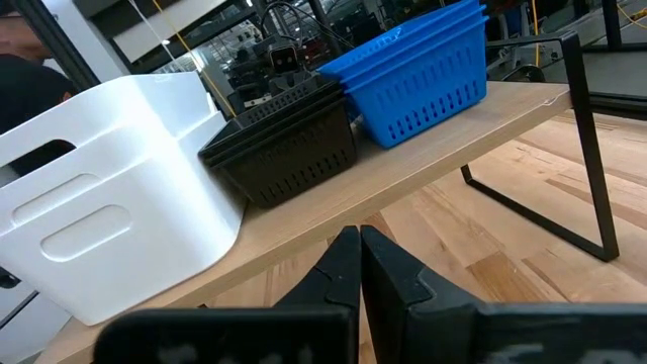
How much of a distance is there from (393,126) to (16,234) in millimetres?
249

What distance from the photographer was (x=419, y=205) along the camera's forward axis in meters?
0.45

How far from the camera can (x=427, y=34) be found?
22.3cm

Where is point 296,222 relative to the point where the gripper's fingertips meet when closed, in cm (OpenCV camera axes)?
(-3.3, 1.0, 11.9)

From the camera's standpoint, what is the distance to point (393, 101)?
0.24 metres

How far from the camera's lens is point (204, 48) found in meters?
3.99

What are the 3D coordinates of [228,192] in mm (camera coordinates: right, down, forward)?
(-82, 8, 267)

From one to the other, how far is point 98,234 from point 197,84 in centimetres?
17.6

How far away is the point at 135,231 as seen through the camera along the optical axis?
20.8 cm

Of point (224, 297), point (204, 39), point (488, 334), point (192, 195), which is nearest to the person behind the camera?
point (488, 334)

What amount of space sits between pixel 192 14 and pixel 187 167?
4270 mm

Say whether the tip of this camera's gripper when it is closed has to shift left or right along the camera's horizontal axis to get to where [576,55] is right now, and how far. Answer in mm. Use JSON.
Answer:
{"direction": "right", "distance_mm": 143}

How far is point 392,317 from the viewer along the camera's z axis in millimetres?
68

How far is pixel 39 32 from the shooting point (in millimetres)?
607

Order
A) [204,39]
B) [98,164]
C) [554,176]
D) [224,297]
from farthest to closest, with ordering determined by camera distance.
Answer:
[204,39] → [224,297] → [554,176] → [98,164]

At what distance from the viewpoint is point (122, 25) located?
365.7cm

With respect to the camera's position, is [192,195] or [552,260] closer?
[192,195]

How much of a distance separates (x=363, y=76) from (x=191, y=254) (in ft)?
0.56

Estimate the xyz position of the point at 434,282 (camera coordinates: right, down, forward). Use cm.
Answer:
(2.1, 2.0, 6.7)

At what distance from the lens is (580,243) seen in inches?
11.35

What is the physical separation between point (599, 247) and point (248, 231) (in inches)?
11.58

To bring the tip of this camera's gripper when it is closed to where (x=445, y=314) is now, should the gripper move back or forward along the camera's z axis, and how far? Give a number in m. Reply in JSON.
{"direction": "back", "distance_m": 0.063}

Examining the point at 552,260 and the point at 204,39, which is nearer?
the point at 552,260

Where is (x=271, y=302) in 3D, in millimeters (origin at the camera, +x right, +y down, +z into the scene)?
(-73, 151, 412)

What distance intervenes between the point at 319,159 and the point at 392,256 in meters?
0.18

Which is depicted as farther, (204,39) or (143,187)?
(204,39)

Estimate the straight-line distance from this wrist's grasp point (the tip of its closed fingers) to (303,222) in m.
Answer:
0.12
